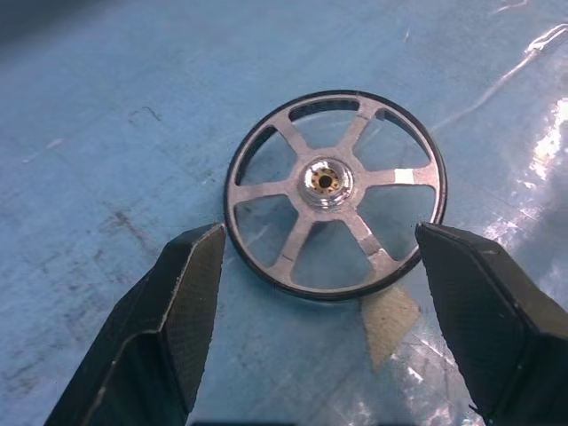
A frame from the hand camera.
Operator: Figure out whether the spot at x=386, y=199 or the spot at x=218, y=102 is nearer the camera. Return JSON.
Robot: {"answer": "spot at x=386, y=199"}
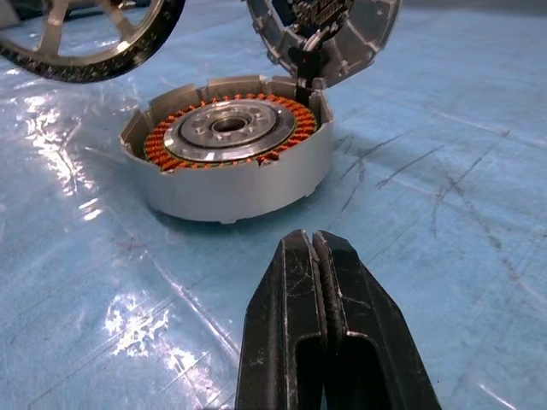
Operator: Figure out whether the spot at x=504, y=182 or the spot at x=456, y=105 is nearer the camera. Return JSON.
Robot: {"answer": "spot at x=504, y=182"}
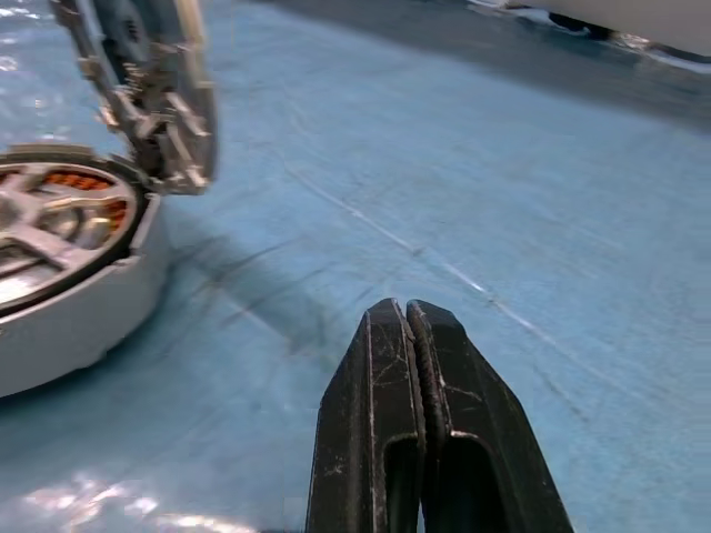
Operator: Figure out whether the spot at x=514, y=237 or the spot at x=547, y=364 is nearer the camera. Return JSON.
Robot: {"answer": "spot at x=547, y=364"}
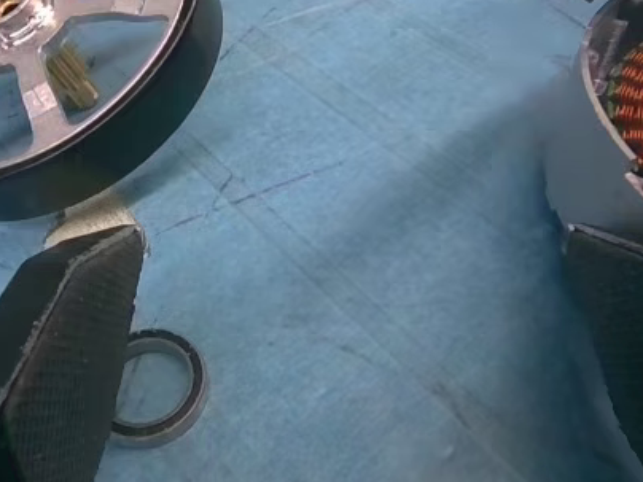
Operator: Figure out whether the spot at x=50, y=412 or the spot at x=346, y=201 is nearer the camera. Return JSON.
Robot: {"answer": "spot at x=50, y=412"}
